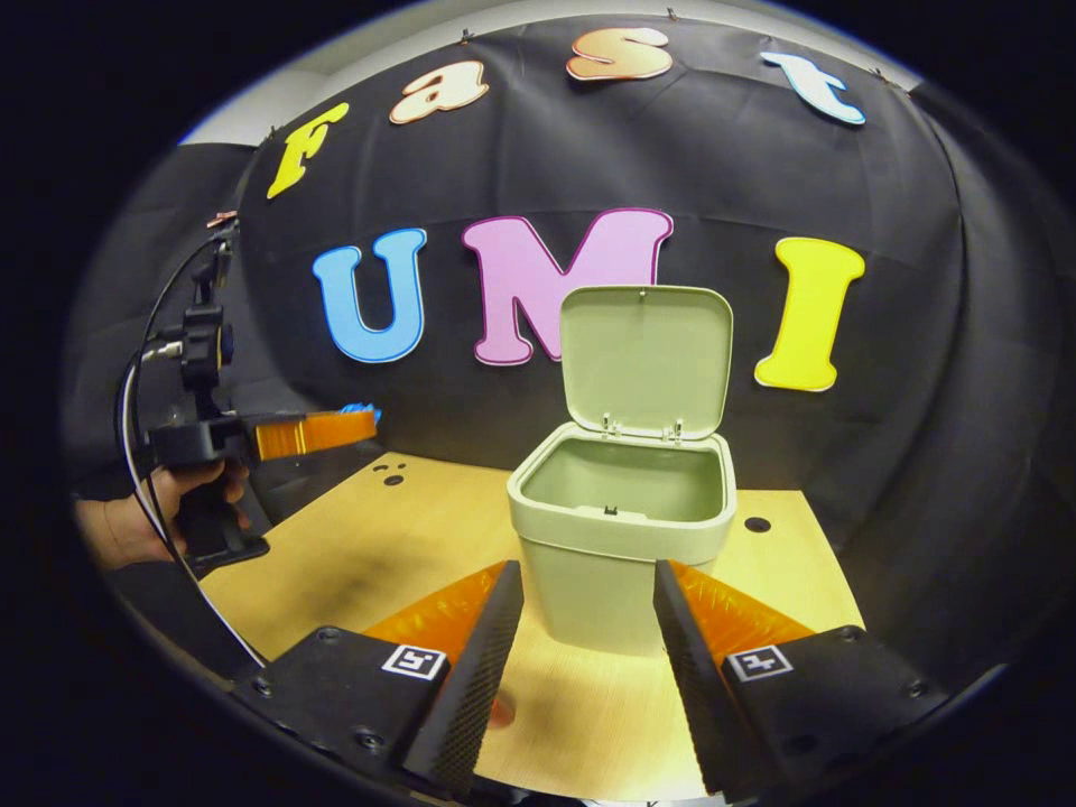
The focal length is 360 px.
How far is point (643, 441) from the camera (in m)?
0.431
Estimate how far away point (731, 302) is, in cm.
50.9
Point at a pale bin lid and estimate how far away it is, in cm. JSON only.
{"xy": [647, 334], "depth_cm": 37.6}
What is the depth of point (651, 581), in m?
0.271
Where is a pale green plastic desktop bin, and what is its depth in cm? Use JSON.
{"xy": [621, 489], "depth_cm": 49.2}
